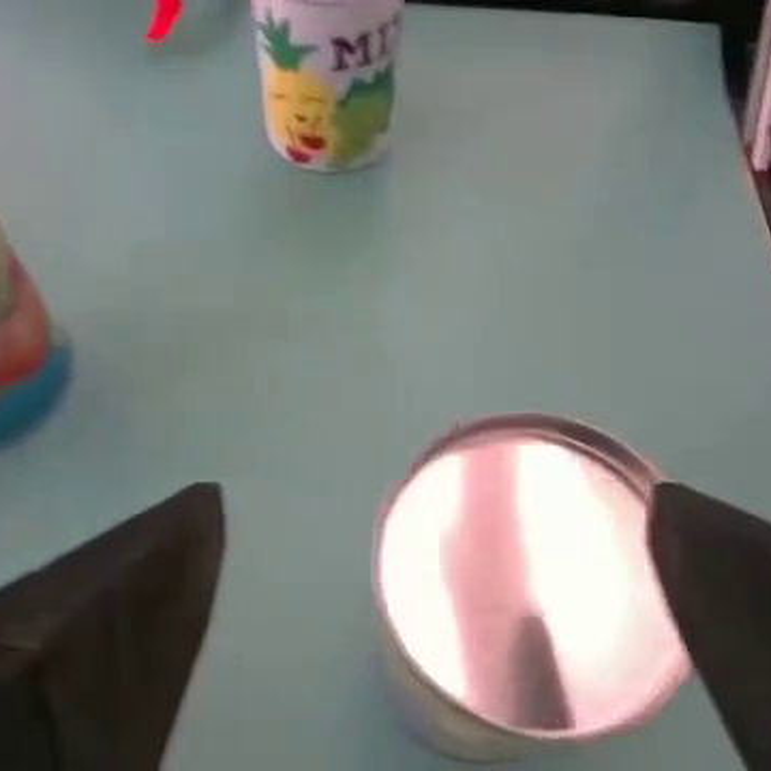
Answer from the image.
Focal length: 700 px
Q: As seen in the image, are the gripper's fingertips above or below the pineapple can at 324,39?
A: below
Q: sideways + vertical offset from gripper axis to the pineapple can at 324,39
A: 3.2 centimetres left, 9.3 centimetres up
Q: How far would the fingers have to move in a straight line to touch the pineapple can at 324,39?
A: 23.0 centimetres
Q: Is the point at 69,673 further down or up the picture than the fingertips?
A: down
